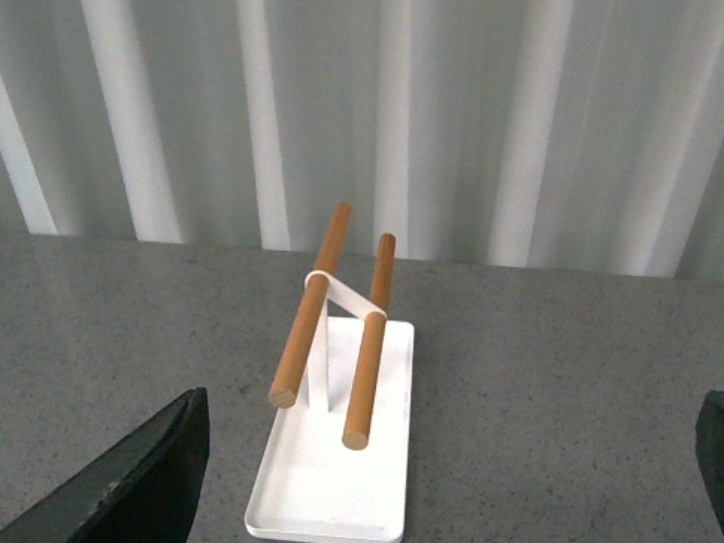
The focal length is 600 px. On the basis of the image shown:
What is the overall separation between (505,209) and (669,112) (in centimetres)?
19.5

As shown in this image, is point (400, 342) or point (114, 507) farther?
point (400, 342)

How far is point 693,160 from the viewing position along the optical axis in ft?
2.012

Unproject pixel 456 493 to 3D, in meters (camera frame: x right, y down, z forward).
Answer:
(0.068, 0.159, 0.418)

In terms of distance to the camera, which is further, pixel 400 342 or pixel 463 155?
pixel 463 155

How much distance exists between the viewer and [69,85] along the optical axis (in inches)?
27.21

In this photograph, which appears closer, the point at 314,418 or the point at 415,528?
the point at 415,528

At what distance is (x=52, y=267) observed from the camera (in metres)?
0.696

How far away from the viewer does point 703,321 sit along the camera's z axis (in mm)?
617

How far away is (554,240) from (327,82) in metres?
0.317

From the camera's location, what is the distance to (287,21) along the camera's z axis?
598 mm

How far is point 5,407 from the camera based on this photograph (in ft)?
1.619

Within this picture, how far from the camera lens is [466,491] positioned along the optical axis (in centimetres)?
42.0

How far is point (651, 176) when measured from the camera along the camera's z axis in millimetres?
640

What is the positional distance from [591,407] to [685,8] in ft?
1.276

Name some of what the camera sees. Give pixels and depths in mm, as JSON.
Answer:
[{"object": "tray", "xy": [336, 476], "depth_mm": 430}]

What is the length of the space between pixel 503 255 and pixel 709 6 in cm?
32.2

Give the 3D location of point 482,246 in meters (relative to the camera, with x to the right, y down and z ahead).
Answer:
(0.147, -0.030, 0.718)
